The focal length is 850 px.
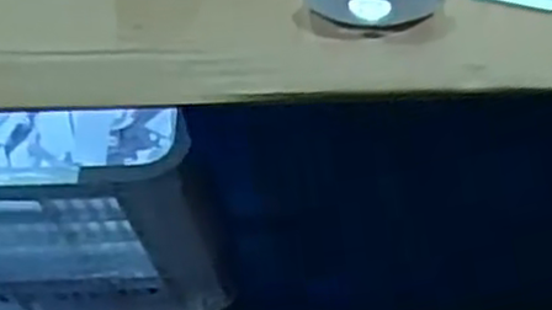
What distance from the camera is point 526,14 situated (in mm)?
478

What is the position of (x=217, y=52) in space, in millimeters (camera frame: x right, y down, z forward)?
(-32, -58, 490)

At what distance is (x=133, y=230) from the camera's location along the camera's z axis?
2.596 ft

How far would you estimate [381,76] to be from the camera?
47.7 centimetres

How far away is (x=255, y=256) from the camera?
84.5 cm

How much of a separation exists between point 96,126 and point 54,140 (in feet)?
0.145

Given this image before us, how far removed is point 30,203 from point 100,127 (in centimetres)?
16.1

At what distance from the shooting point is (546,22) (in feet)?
1.560

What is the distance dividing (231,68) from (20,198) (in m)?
0.320

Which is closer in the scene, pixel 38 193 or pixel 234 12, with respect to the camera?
pixel 234 12

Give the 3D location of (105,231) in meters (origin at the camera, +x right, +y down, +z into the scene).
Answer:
(-0.154, 0.071, 0.791)

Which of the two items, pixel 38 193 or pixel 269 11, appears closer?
pixel 269 11

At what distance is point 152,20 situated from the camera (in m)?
0.503

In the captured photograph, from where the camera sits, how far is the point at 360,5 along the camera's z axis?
1.539 ft

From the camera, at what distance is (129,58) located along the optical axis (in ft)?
1.619

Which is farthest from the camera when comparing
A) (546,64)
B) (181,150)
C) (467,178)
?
(467,178)

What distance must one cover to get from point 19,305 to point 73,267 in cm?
16.5

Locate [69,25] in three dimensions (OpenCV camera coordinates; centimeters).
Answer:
(-11.6, -7.4, 50.5)

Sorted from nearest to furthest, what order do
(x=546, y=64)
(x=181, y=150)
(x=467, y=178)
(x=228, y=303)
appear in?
1. (x=546, y=64)
2. (x=181, y=150)
3. (x=467, y=178)
4. (x=228, y=303)

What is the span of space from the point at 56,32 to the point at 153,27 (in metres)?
0.055

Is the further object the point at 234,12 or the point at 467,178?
the point at 467,178

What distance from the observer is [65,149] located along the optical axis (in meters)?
0.879
